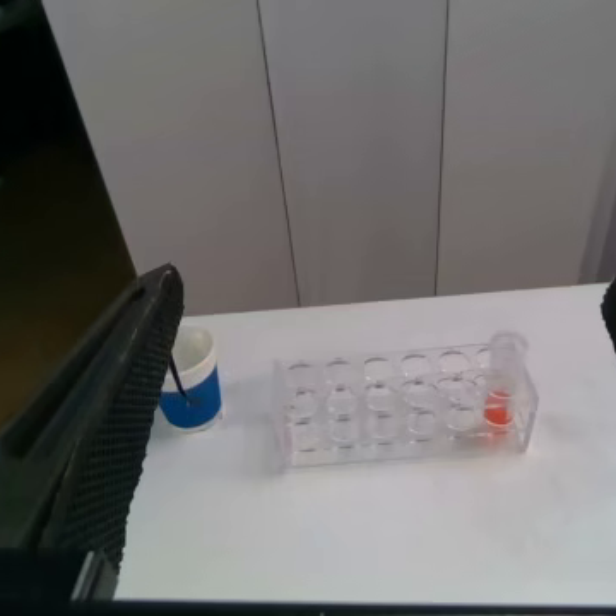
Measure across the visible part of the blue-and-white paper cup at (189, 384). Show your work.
Actual span: about 10.4 cm
Endpoints: (189, 327), (189, 430)
Apparent span = 430 - 327 = 103 px
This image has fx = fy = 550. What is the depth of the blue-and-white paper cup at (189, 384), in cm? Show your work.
Depth = focal length * actual span / apparent span = 550 * 10.4 / 103 = 55.5 cm
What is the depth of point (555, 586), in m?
0.424
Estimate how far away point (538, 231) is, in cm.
128.5
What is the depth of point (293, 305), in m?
1.593
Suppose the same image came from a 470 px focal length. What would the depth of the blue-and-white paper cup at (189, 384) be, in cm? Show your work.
Depth = focal length * actual span / apparent span = 470 * 10.4 / 103 = 47.5 cm
